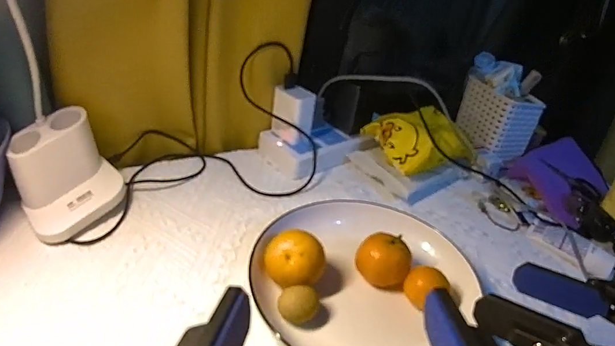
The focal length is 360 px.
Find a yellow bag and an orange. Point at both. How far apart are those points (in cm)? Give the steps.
Yellow bag: at (402, 136), depth ≈ 38.9 cm
Orange: at (383, 257), depth ≈ 26.0 cm
Offset across the image ≈ 12.3 cm
Depth offset = 38.9 - 26.0 = 12.9 cm
Total distance = √(offset across the image² + depth offset²) = √(12.3² + 12.9²) = 17.8 cm
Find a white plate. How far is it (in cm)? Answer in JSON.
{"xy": [367, 338], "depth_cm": 23.5}
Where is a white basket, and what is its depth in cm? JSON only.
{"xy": [499, 124], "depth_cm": 44.8}
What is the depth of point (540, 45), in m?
0.86
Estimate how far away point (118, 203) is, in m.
0.29
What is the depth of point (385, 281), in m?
0.26
